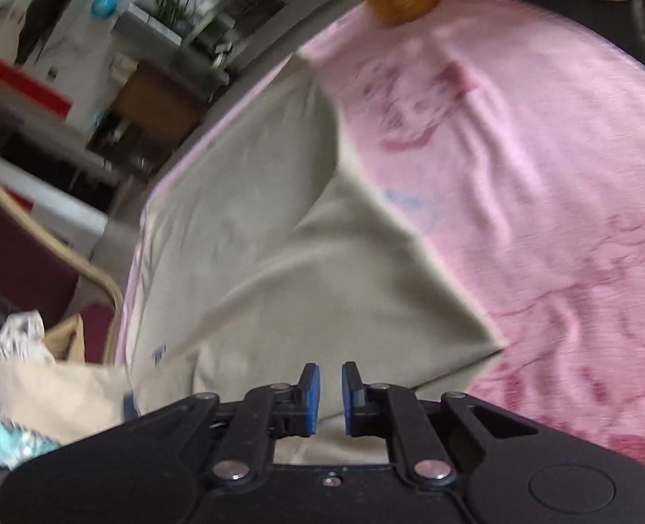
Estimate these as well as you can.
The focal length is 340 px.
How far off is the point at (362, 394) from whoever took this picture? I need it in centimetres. About 9.6 centimetres from the camera.
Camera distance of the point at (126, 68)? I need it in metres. About 1.670 metres from the camera.
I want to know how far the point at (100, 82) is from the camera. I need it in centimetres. Looks like 169.5 centimetres.
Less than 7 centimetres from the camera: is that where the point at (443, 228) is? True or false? false
